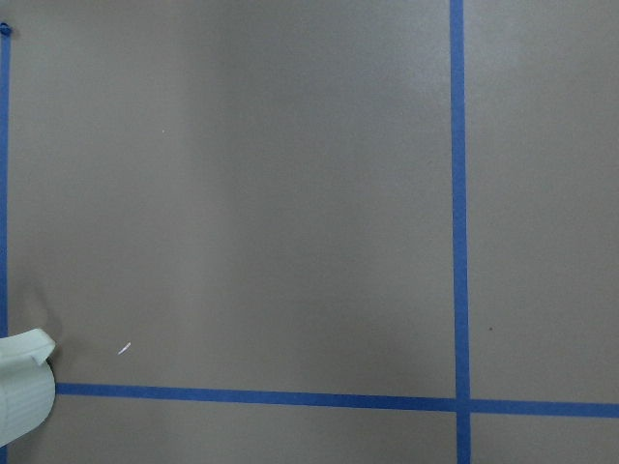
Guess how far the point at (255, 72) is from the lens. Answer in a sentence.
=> In camera coordinates, the point at (255, 72) has a depth of 37.2 cm.
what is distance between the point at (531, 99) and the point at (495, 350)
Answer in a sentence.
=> A string stretched from the point at (531, 99) to the point at (495, 350) would measure 19.1 cm.
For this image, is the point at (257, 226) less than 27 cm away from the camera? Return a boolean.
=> false
